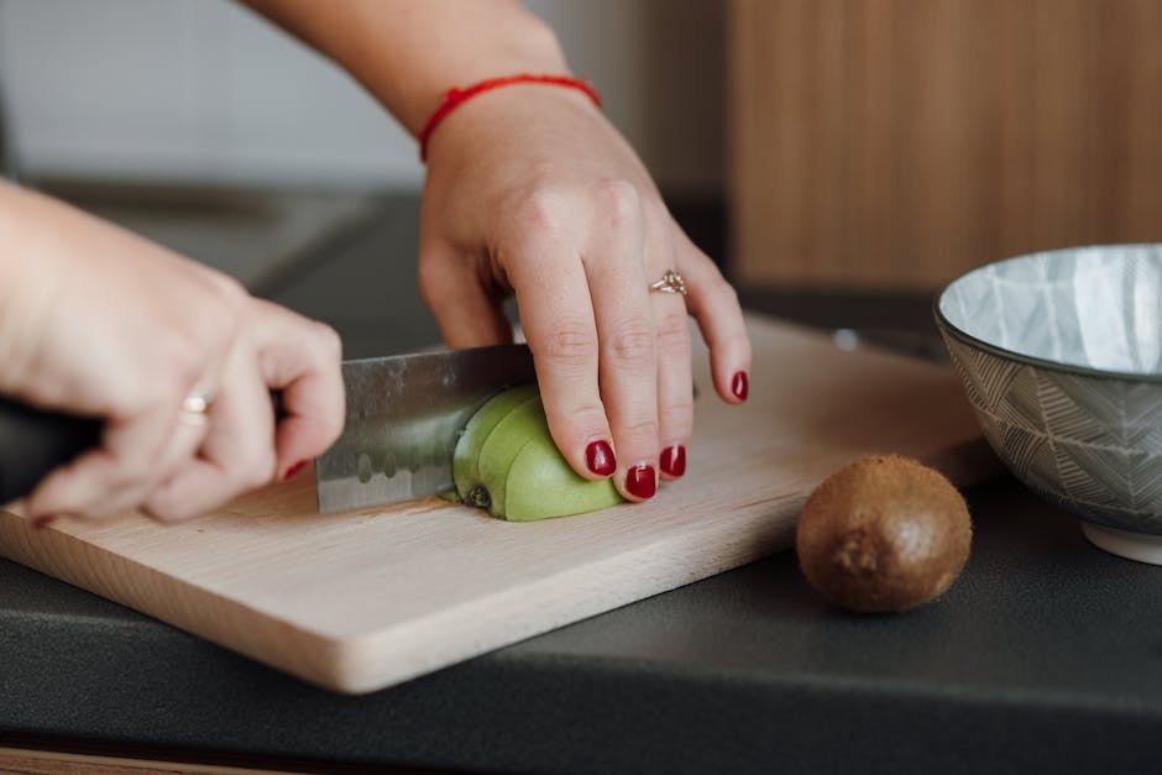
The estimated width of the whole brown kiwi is 5cm.
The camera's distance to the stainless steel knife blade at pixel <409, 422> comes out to 73cm.
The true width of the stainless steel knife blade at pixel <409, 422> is 5cm.
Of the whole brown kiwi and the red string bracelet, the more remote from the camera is the red string bracelet.
